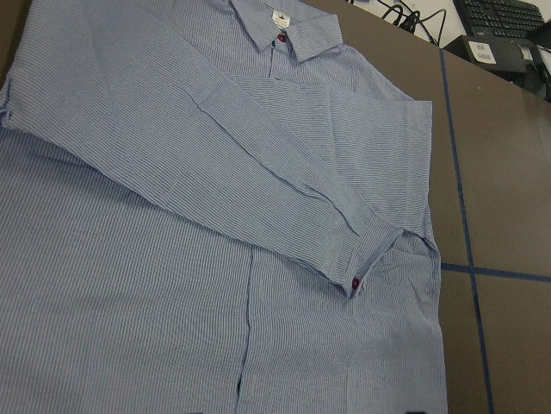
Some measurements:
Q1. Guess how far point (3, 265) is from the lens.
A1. Roughly 31.1 centimetres

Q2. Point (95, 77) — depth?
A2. Roughly 38.8 centimetres

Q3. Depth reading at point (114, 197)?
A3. Roughly 36.7 centimetres

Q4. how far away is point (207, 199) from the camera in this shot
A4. Roughly 40.9 centimetres

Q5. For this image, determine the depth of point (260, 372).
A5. Roughly 38.9 centimetres

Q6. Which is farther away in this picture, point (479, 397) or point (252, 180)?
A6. Point (479, 397)

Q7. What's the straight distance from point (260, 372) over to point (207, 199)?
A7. Roughly 17.8 centimetres

